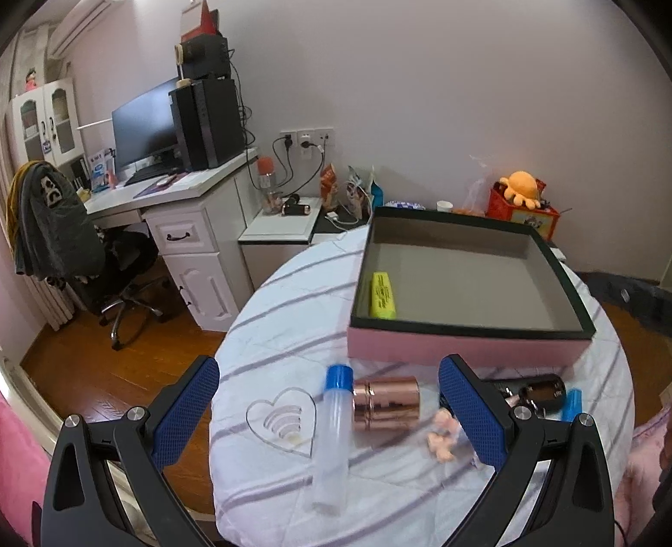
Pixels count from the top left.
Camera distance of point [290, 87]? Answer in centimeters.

96.5 cm

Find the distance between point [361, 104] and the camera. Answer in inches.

38.9 in

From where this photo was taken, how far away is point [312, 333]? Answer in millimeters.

285 mm

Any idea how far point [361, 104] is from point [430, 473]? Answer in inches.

48.0 in

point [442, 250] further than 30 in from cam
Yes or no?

no

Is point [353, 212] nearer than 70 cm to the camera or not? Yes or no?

no

